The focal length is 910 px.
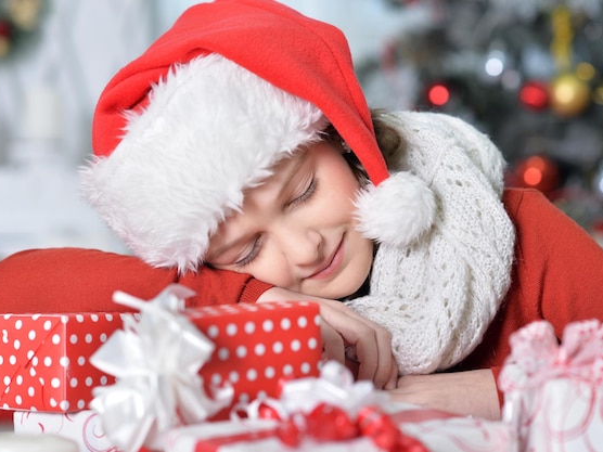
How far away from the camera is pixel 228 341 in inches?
28.6

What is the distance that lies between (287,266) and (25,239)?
85.6 inches

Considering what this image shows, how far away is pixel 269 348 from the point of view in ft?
2.45

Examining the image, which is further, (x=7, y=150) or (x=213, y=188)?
(x=7, y=150)

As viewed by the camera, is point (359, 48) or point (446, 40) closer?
point (446, 40)

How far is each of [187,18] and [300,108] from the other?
0.27 meters

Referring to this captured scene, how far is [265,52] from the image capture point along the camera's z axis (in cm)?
101

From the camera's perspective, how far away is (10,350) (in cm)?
93

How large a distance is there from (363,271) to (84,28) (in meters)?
2.47

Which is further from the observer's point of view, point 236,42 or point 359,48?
point 359,48

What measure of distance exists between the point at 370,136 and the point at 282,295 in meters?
0.21

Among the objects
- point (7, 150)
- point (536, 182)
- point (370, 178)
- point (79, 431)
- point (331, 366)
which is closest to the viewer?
point (331, 366)

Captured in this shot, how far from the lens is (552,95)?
8.19ft

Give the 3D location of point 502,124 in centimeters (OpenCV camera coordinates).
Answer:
(58, -29, 261)

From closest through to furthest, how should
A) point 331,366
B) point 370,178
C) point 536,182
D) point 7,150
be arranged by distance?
point 331,366 → point 370,178 → point 536,182 → point 7,150

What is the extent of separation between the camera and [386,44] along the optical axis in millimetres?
2815

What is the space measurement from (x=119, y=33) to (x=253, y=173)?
2.50 meters

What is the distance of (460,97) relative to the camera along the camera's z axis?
2.57 meters

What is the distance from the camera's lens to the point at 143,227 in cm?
101

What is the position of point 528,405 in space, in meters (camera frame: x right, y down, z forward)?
(0.18, 0.14, 0.71)

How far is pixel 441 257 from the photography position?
3.55 ft

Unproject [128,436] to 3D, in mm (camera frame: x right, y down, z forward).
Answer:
(-131, 159, 687)

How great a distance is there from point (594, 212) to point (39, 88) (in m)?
1.88
